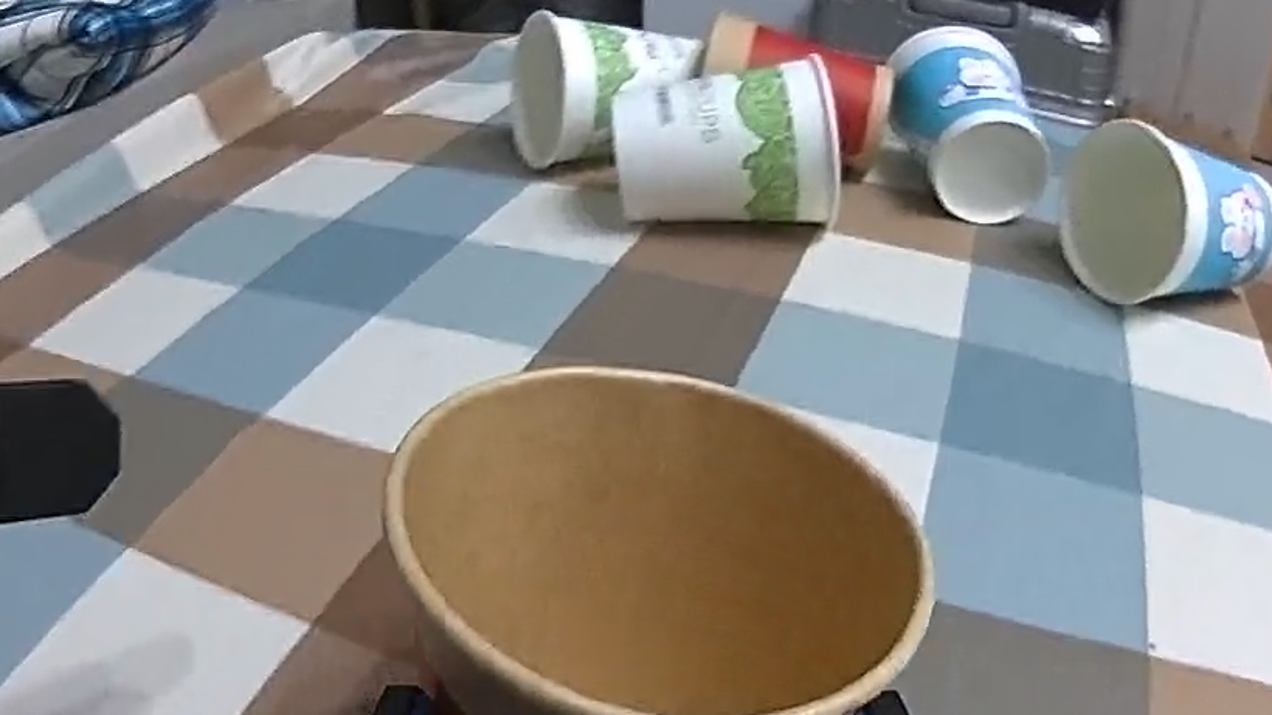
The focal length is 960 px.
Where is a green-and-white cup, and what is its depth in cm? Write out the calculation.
Position in the image: (736, 145)
Endpoints: (618, 168), (836, 138)
Apparent size = √((836 - 618)² + (168 - 138)²) = 220 px
Physical size ≈ 8.2 cm
Depth = focal length · physical size / apparent size = 960 · 8.2 / 220 = 35.8 cm
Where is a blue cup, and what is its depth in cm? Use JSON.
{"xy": [1157, 214], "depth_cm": 31.0}
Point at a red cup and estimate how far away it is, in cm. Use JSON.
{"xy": [872, 103], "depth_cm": 39.1}
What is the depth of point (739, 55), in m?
0.387
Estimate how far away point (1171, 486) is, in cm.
25.7
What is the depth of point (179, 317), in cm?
32.0
